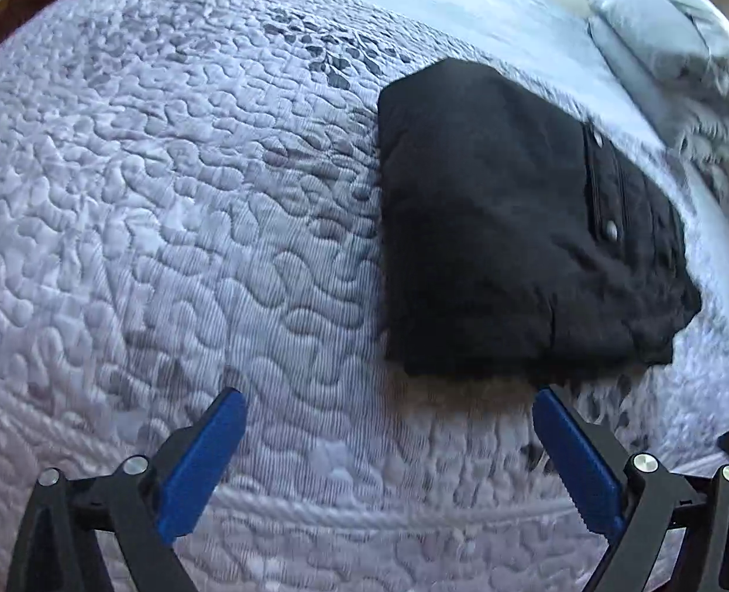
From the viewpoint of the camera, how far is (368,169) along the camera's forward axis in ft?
0.872

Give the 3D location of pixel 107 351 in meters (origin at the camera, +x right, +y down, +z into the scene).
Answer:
(-0.141, 0.031, 0.159)

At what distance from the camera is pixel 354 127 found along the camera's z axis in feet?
0.927

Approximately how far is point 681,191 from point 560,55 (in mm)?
425

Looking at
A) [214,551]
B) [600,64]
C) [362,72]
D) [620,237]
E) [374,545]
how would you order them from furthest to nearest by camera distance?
[600,64] > [362,72] > [620,237] > [374,545] > [214,551]

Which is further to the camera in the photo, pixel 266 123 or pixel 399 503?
pixel 266 123

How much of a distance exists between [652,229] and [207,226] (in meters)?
0.356

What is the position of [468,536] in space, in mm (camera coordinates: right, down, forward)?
(65, 159, 191)

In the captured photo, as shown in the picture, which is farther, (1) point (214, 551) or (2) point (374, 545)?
(2) point (374, 545)

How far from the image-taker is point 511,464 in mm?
218

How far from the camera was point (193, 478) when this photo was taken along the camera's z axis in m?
0.079

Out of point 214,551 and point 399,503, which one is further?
point 399,503

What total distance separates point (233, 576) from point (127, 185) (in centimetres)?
24.5

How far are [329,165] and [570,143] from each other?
0.186 m

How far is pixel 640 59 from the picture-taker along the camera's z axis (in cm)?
62.3

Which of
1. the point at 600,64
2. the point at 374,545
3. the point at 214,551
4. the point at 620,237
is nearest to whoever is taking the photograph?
the point at 214,551

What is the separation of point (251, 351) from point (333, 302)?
5.7cm

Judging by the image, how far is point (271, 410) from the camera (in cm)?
18.0

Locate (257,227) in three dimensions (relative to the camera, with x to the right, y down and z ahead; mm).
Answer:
(-68, -42, 216)

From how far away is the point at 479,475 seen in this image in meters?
0.208

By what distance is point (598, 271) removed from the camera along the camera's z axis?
0.195 m

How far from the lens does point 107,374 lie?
15.5cm

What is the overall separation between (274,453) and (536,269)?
16.6cm
